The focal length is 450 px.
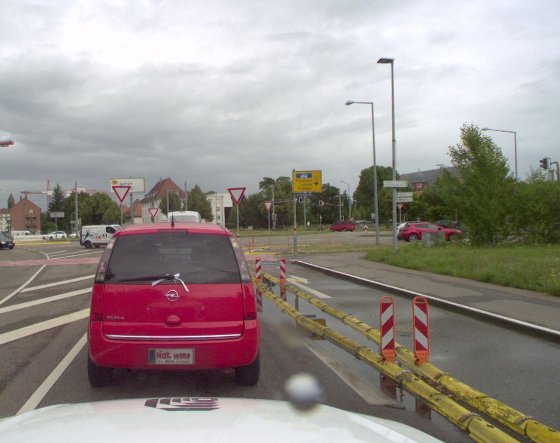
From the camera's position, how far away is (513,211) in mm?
24474

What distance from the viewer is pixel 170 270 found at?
13.1 ft

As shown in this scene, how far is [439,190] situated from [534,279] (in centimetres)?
1504

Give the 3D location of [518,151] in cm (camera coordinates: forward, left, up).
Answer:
(4891, -2117, 647)

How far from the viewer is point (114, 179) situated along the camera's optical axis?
71.9 ft

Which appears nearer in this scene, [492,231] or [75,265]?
[75,265]

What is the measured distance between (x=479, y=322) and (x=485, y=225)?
1670 centimetres

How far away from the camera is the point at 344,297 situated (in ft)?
34.3

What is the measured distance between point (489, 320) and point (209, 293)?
5.81 metres

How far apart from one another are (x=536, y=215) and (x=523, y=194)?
1.30 m

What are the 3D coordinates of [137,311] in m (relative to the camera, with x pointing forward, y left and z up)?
(3.86, 1.30, -0.80)

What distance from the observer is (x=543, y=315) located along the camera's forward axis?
8.09 meters

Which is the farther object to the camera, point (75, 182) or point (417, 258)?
point (75, 182)

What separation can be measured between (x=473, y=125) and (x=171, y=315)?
24337mm

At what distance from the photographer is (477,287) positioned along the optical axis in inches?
439

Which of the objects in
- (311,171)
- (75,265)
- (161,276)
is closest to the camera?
(161,276)

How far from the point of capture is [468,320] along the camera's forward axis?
8183mm

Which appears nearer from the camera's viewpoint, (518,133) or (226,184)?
(226,184)

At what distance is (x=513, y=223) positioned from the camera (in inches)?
1007

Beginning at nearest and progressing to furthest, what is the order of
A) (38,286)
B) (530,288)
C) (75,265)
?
(530,288) → (38,286) → (75,265)

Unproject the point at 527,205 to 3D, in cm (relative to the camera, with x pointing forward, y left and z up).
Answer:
(2361, -1061, 71)

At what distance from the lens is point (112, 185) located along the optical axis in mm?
21830

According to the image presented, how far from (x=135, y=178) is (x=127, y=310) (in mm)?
19657
